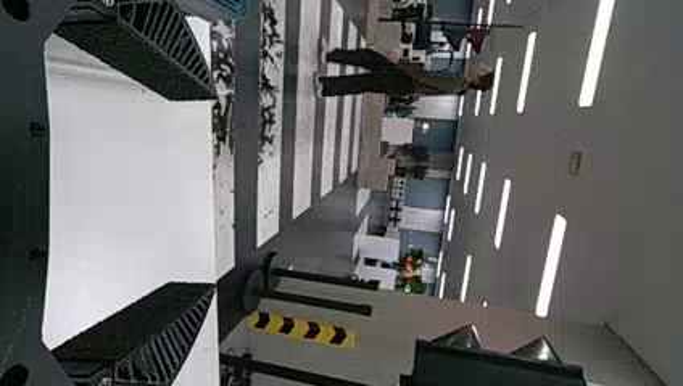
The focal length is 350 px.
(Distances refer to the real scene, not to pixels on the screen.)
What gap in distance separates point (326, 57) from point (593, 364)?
3.478m

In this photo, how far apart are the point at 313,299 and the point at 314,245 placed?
5.851 feet

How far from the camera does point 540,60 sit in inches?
199.77

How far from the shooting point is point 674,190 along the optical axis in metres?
2.205

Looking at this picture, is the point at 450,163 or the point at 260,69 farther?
the point at 450,163

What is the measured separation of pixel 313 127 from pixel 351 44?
1989mm

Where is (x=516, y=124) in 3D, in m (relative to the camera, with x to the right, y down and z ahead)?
(3.008, -1.155, 5.994)

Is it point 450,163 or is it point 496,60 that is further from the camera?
point 450,163

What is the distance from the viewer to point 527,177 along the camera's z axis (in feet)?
16.559

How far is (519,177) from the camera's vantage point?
545.0 centimetres

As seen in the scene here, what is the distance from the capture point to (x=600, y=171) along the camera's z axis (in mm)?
3101

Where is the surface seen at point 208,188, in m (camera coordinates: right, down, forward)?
(-0.217, -0.004, 0.570)

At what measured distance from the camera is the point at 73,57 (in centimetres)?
31.1

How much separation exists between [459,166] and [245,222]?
1096.4 cm

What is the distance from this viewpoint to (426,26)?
29.427ft

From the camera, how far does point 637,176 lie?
8.454 ft

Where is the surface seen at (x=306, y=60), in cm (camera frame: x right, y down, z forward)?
(-31.6, -119.2, 316.2)

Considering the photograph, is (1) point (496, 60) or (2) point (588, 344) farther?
(1) point (496, 60)

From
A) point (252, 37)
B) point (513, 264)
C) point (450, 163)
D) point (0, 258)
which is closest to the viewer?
point (0, 258)

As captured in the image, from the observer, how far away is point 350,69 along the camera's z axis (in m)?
4.975

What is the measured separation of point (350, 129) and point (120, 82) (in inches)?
200.87

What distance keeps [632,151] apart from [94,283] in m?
3.422

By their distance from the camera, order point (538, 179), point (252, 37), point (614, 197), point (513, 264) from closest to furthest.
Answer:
point (252, 37) < point (614, 197) < point (538, 179) < point (513, 264)
